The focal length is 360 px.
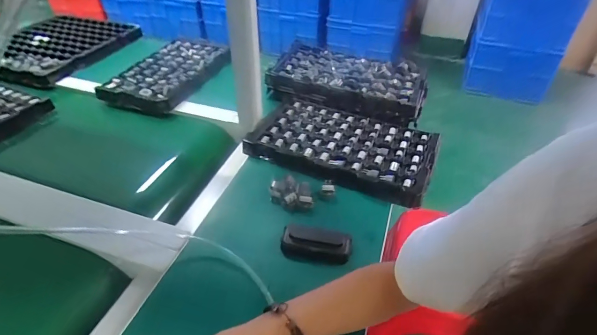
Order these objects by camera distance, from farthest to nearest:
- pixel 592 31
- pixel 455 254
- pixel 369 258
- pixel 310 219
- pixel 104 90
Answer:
pixel 592 31
pixel 104 90
pixel 310 219
pixel 369 258
pixel 455 254

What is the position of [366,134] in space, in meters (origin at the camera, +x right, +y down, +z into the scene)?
(0.145, -0.072, 0.762)

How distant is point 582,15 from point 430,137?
202.8 centimetres

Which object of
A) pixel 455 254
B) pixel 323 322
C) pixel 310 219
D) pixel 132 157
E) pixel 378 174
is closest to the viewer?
pixel 455 254

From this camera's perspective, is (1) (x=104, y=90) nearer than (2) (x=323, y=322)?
No

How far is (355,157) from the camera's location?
0.700 meters

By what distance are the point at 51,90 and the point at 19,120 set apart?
14.7 centimetres

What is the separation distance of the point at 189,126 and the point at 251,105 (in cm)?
18.6

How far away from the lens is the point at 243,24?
26.19 inches

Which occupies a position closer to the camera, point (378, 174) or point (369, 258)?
point (369, 258)

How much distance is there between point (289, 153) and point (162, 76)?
47.1 centimetres

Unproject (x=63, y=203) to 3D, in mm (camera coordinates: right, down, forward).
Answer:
(-414, 64, 629)

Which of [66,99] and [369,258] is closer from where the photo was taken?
[369,258]

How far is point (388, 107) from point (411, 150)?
143mm

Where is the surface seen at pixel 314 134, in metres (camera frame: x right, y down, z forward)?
(0.033, -0.069, 0.756)

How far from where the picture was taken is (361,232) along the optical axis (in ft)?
1.886

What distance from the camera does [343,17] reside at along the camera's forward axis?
2.512 m

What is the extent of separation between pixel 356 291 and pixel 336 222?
179 millimetres

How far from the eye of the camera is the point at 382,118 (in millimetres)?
808

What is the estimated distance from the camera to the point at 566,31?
2032 mm

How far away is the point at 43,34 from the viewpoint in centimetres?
115.7

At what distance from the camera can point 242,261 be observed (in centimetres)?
53.9

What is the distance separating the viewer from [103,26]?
1198mm
